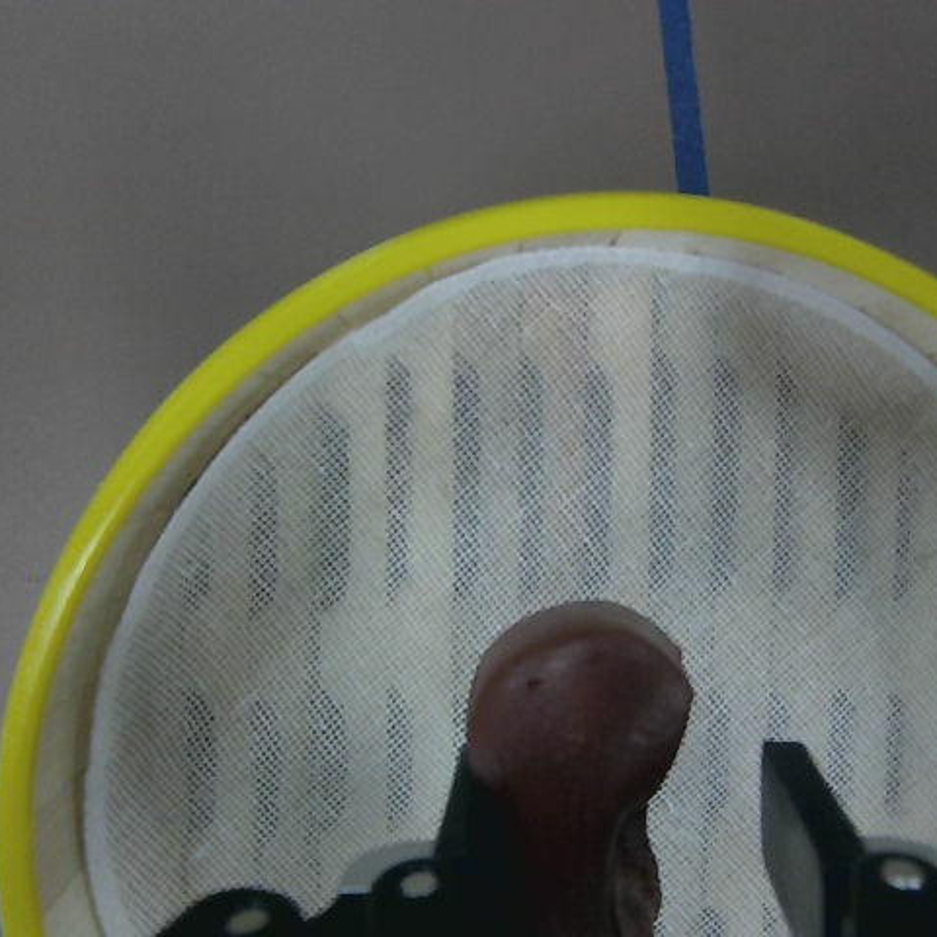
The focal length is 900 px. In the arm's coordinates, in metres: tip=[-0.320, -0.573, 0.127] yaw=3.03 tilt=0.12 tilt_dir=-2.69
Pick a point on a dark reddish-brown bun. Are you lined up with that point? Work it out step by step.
Dark reddish-brown bun: pixel (580, 713)
Going straight down, the gripper lands at: (631, 795)
Gap right in the image ~ -0.012 m
Gap up in the image ~ 0.023 m
Image right, in the arm's axes = (cos(yaw), sin(yaw)) = (cos(3.03), sin(3.03)) = (-0.994, 0.111)
Image up, in the arm's axes = (-sin(yaw), cos(yaw)) = (-0.111, -0.994)
Move = gap right * image right + gap up * image up = -0.012 * (-0.994, 0.111) + 0.023 * (-0.111, -0.994) = (0.009, -0.024) m
New position = tip + move = (-0.320, -0.573) + (0.009, -0.024) = (-0.311, -0.597) m
Length of the move = sqrt(0.009**2 + (-0.024)**2) = 0.026 m
Lined up (within 0.02 m)? 0.026 >= 0.02, so no
